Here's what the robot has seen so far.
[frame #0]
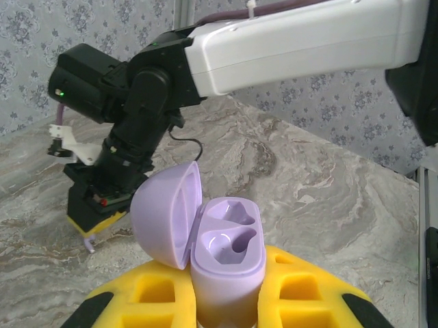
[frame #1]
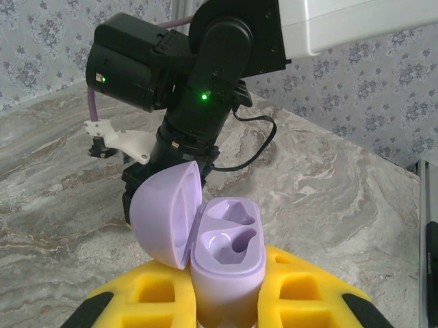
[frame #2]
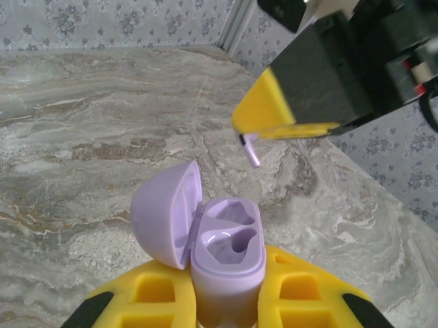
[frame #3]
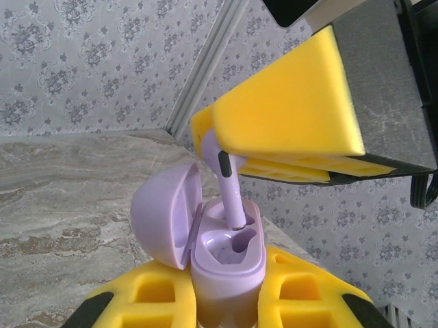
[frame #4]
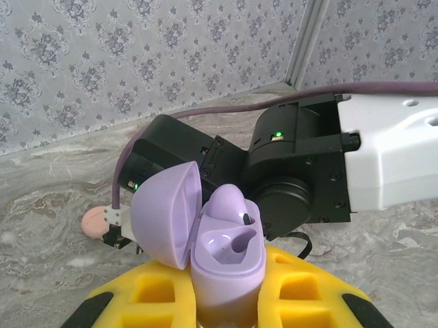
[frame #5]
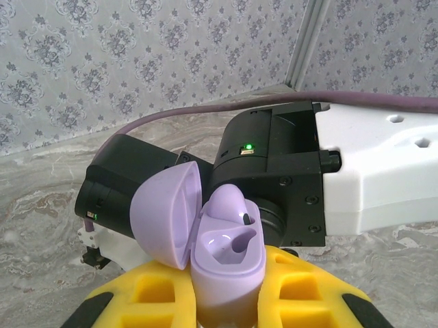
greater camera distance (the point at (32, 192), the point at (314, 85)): the point at (314, 85)
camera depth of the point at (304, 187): 12.6 cm
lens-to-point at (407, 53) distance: 61.4 cm
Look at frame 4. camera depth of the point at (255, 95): 75.0 cm
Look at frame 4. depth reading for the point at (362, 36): 67.8 cm
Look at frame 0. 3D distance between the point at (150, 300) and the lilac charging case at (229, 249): 2.5 cm
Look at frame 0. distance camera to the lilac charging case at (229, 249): 7.8 cm
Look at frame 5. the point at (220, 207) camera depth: 8.6 cm
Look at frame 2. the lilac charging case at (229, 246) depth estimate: 8.0 cm
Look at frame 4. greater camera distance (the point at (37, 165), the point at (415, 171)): the point at (37, 165)
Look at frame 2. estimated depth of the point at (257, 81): 15.3 cm
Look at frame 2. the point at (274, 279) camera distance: 6.7 cm
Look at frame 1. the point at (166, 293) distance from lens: 6.8 cm
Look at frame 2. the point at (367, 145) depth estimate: 63.3 cm
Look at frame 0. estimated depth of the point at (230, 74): 23.9 cm
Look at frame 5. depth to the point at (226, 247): 7.8 cm
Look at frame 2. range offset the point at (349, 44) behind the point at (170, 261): 8.4 cm
